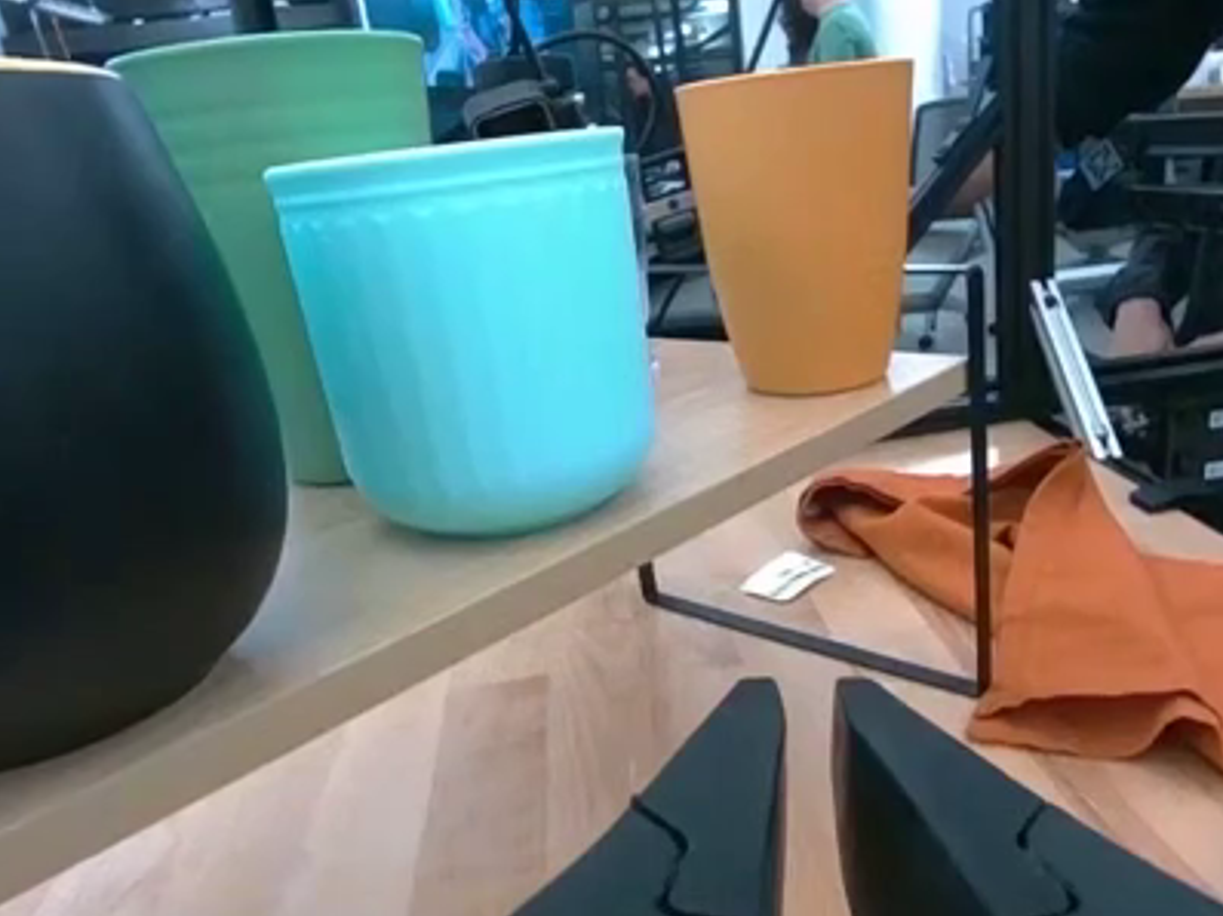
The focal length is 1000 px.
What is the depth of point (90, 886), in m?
0.365
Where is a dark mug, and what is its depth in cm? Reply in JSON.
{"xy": [10, 474], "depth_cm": 14.5}
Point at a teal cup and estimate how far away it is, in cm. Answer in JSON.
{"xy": [459, 244], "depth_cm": 21.5}
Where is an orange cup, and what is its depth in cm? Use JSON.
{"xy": [794, 133], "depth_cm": 31.0}
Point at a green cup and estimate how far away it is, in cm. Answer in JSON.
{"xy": [268, 99], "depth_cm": 25.7}
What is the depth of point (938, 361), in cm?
37.8
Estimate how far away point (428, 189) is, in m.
0.209
